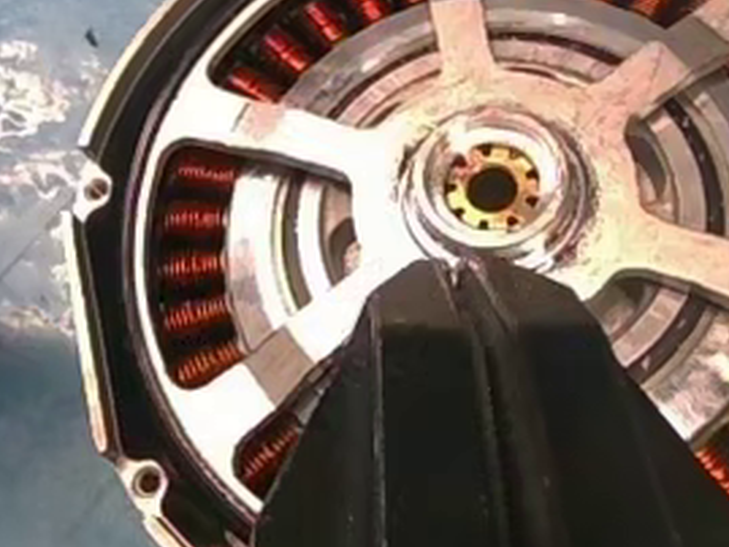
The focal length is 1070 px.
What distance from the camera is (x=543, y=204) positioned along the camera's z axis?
11.3 centimetres

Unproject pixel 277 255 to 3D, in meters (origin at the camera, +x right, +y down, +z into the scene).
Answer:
(-0.010, -0.002, 0.120)

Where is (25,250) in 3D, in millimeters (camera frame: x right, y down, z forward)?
(-51, -4, 160)

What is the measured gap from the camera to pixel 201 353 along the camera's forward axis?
116mm

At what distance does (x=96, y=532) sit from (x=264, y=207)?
53mm

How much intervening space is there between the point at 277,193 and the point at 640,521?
0.066 meters

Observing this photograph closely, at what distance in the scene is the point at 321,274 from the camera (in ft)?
0.390

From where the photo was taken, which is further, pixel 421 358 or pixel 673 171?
pixel 673 171

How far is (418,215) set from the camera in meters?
0.115

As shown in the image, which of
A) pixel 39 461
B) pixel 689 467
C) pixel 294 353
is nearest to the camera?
pixel 689 467

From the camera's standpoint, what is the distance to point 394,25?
0.124 meters

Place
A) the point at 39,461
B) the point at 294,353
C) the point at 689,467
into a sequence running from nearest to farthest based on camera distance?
the point at 689,467 → the point at 294,353 → the point at 39,461

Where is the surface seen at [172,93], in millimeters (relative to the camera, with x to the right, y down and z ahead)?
(-22, -21, 120)

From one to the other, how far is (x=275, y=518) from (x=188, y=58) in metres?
0.066

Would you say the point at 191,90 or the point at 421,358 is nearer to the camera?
the point at 421,358

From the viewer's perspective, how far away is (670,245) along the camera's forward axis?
4.37 inches

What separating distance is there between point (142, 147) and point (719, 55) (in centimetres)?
6.4

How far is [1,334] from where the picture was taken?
15.6 cm

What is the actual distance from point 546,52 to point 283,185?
3.4 centimetres

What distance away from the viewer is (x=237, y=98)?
0.393 feet

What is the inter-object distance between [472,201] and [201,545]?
0.147 ft

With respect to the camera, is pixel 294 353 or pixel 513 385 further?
pixel 294 353

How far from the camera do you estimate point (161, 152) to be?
118mm
